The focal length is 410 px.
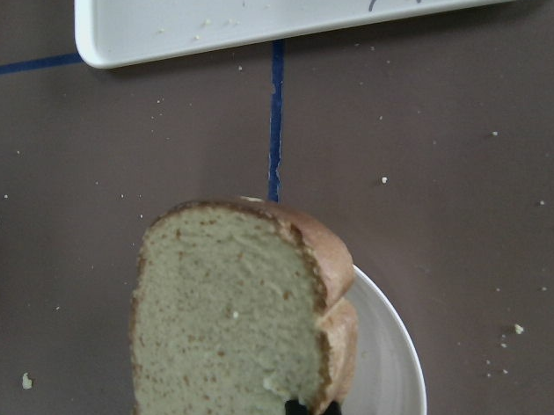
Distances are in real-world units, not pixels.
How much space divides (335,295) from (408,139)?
0.160 metres

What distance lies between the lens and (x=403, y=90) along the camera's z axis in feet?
0.849

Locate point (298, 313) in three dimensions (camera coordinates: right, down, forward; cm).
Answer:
(0.7, 3.5, 13.3)

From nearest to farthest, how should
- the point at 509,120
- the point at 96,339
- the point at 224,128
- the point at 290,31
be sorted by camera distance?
the point at 509,120
the point at 290,31
the point at 224,128
the point at 96,339

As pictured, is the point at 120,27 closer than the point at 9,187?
Yes

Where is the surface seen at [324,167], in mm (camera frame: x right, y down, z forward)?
(33, -28, 284)

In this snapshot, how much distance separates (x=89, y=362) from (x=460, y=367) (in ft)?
1.103

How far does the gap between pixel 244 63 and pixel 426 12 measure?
0.131 meters

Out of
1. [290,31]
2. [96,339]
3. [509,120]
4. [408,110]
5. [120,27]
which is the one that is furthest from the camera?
[96,339]

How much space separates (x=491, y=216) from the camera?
0.241m

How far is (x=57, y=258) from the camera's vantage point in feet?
1.356

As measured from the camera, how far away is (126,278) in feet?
1.221

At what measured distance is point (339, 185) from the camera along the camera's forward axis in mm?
280

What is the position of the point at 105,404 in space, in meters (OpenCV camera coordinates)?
(-0.165, 0.189, 0.391)

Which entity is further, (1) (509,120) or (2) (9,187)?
(2) (9,187)

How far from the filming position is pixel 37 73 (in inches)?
16.34

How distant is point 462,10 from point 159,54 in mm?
228

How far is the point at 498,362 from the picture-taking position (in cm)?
24.2

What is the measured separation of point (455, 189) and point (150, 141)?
0.806ft

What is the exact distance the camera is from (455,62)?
245 mm

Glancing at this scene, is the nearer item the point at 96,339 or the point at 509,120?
the point at 509,120

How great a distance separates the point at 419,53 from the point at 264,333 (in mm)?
203

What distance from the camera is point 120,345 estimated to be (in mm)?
379
